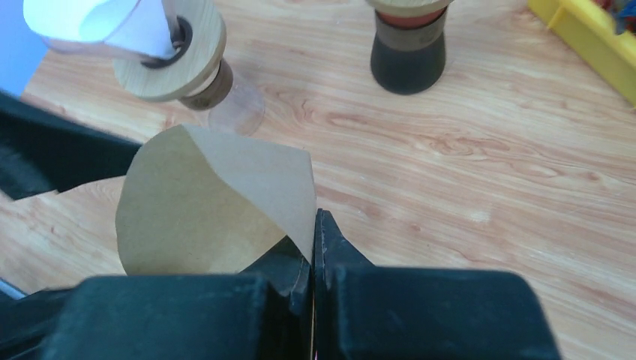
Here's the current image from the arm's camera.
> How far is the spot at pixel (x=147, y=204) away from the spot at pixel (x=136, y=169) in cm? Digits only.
1.4
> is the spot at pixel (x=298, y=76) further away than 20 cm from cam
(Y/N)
Y
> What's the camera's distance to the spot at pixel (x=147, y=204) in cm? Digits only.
11.8
